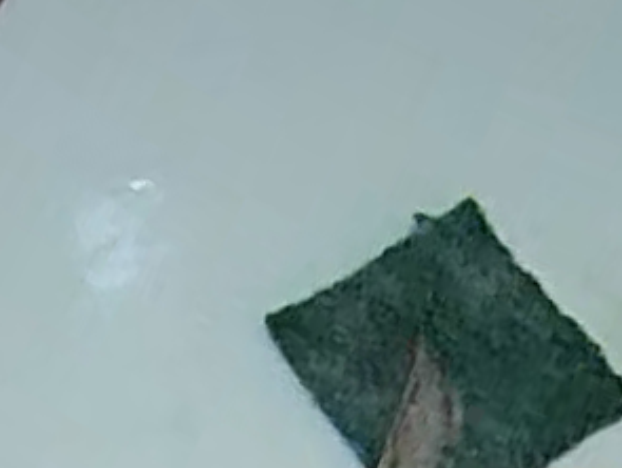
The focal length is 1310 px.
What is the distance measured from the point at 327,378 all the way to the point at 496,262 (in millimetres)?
64

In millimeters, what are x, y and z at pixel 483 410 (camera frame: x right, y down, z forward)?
(48, 49, 370)

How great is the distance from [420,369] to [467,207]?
0.187 feet

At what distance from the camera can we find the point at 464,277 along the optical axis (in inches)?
15.29

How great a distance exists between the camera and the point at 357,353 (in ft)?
1.223

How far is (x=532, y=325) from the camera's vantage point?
385 millimetres

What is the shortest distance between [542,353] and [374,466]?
60 mm

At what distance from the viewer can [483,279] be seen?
39.0 cm

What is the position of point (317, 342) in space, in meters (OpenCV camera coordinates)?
(0.002, 0.031, 0.374)

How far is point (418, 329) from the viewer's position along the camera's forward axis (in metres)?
0.376

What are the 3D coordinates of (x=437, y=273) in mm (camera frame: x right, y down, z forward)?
(37, 12, 387)

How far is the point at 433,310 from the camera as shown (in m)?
0.379

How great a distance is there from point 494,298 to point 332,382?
2.16 inches

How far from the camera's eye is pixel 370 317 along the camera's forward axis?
14.85 inches

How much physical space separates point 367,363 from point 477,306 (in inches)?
1.47

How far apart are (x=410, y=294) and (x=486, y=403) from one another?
0.038 m

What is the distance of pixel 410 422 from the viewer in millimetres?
364

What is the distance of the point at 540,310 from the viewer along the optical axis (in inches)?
15.39
